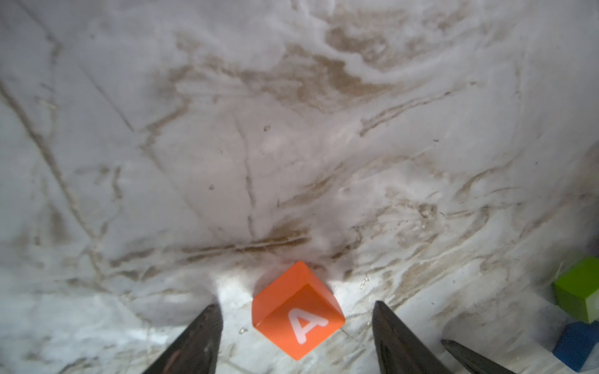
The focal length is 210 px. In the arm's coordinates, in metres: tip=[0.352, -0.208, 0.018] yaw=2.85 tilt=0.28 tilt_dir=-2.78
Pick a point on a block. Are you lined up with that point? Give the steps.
Block: pixel (297, 312)
Going straight down, the gripper lands at: (296, 313)
Gap right in the picture ≈ -0.001 m
Gap up in the picture ≈ 0.008 m
Picture right, in the arm's axes = (cos(yaw), sin(yaw)) = (cos(2.85), sin(2.85)) = (-0.958, 0.287)
Picture up, in the arm's axes = (-sin(yaw), cos(yaw)) = (-0.287, -0.958)
Move = gap right · picture right + gap up · picture up = -0.001 · (-0.958, 0.287) + 0.008 · (-0.287, -0.958) = (-0.001, -0.008) m
New position = tip + move = (0.352, -0.208) + (-0.001, -0.008) = (0.351, -0.216) m
Length of the move = √((-0.001)² + (-0.008)²) = 0.008 m
Lined up (within 0.02 m)? 0.008 < 0.02, so yes
